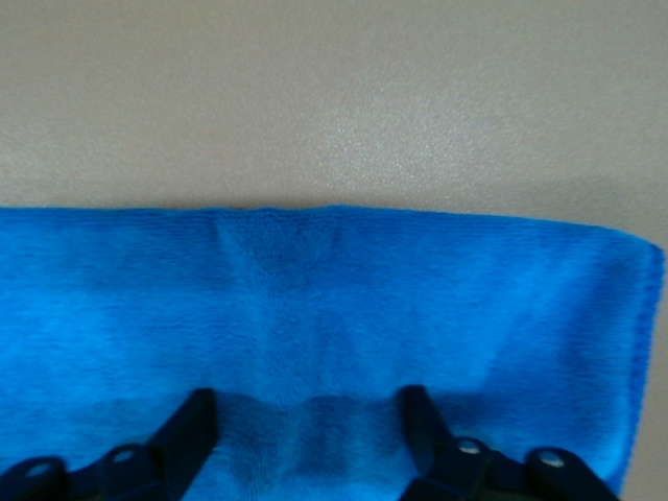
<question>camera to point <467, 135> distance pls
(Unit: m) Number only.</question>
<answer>0.14</answer>
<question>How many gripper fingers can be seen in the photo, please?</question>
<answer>Two gripper fingers can be seen.</answer>
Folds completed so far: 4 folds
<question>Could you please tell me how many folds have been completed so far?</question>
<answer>So far, 4 folds have been completed.</answer>
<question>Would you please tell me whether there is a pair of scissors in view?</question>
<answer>No, there is no pair of scissors in view.</answer>
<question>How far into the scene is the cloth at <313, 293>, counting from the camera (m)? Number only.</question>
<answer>0.14</answer>
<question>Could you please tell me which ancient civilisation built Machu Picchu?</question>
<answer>Machu Picchu was built by the Inca civilisation.</answer>
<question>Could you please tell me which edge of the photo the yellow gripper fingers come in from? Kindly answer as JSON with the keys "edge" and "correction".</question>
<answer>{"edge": "bottom", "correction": "The gripper fingers are black, not yellow."}</answer>
